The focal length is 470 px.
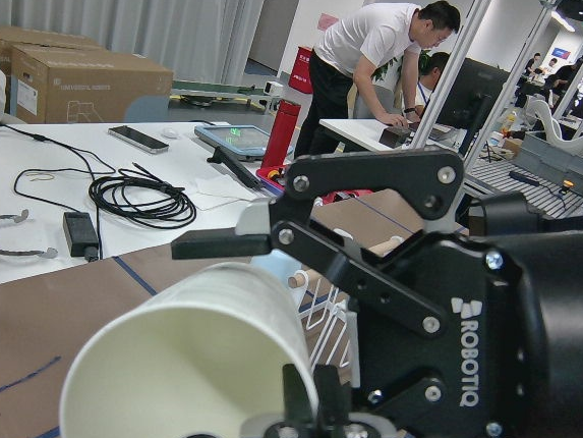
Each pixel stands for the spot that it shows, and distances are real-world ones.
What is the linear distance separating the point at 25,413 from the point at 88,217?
0.48 meters

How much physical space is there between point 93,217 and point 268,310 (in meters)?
0.87

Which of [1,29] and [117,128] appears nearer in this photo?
[117,128]

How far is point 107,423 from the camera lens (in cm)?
15.9

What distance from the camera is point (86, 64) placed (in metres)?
2.77

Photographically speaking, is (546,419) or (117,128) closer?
(546,419)

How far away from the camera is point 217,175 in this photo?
1304 mm

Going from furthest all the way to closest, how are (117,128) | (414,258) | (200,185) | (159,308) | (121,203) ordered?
(117,128) → (200,185) → (121,203) → (414,258) → (159,308)

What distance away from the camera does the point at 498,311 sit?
0.16 metres

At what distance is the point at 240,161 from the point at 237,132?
189mm

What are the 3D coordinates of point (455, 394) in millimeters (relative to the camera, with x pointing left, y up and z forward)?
(-57, -61, 165)

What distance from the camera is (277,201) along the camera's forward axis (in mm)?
168

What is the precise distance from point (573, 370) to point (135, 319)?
14.6 cm

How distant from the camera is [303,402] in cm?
13.0

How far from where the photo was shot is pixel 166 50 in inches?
159.54

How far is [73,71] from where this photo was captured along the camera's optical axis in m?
2.66

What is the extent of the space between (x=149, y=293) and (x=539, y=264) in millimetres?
604

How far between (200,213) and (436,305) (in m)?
0.96

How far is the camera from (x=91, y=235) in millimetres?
833

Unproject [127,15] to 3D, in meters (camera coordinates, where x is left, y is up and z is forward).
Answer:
(1.271, 1.575, 3.646)

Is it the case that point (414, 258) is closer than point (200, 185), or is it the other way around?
point (414, 258)

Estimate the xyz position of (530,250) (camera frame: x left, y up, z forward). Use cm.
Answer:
(-7.8, -1.0, 15.7)

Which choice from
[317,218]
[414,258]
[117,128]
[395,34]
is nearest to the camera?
[414,258]
